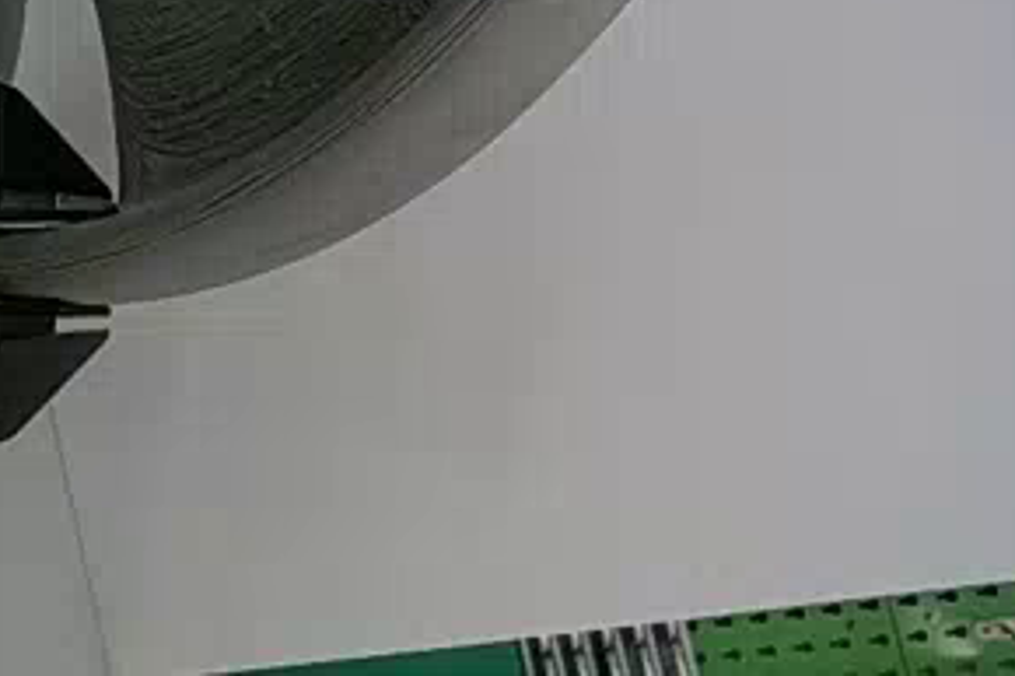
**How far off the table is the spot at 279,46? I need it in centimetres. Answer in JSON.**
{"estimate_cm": 18.2}

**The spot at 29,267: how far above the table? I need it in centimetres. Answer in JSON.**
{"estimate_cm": 20.9}

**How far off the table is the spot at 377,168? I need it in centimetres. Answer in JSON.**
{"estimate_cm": 20.6}

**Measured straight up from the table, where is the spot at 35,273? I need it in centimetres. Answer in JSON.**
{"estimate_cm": 20.9}

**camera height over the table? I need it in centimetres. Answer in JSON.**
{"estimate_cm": 31.0}

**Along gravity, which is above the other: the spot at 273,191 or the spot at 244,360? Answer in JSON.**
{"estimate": "spot at 273,191"}

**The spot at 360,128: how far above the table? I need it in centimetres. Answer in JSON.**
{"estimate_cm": 21.1}

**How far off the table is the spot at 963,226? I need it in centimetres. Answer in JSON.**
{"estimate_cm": 0.0}

